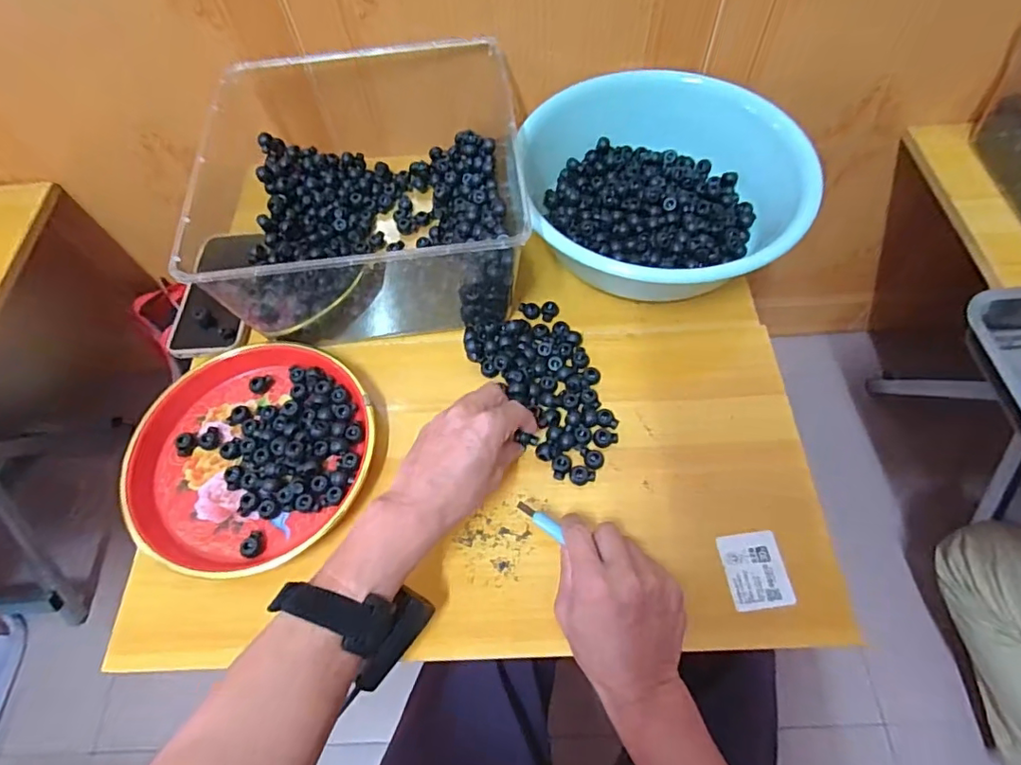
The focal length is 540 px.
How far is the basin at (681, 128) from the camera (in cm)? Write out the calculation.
Endpoints: (523, 181), (823, 181)
True size ≈ 32.7 cm
Apparent size = 823 - 523 = 300 px
Depth = focal length · true size / apparent size = 540 · 32.7 / 300 = 58.9 cm
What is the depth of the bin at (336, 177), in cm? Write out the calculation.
Endpoints: (180, 217), (529, 217)
True size ≈ 37.7 cm
Apparent size = 529 - 180 = 349 px
Depth = focal length · true size / apparent size = 540 · 37.7 / 349 = 58.3 cm
